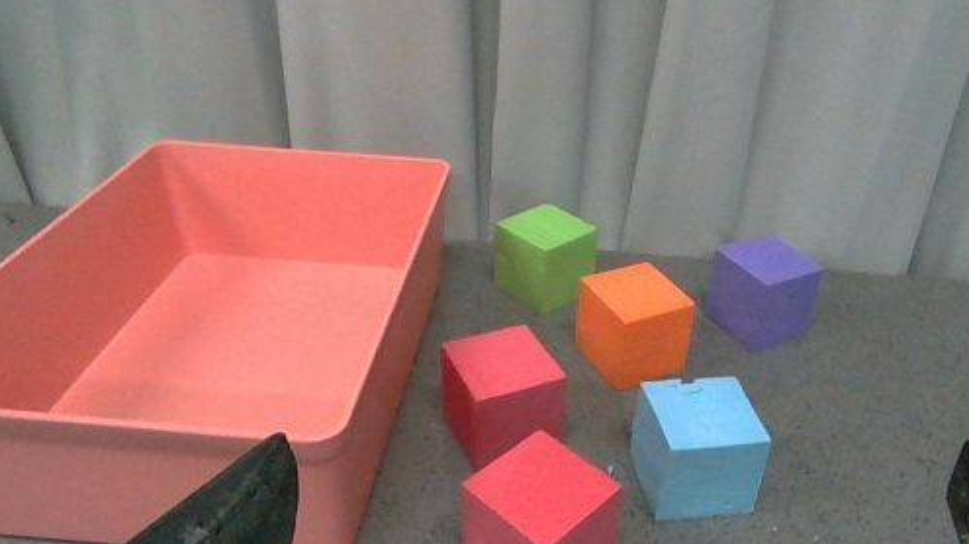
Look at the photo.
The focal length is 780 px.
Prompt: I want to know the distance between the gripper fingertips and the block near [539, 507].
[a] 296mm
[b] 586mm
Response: [a]

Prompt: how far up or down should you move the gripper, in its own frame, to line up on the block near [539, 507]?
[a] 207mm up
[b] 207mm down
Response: [b]

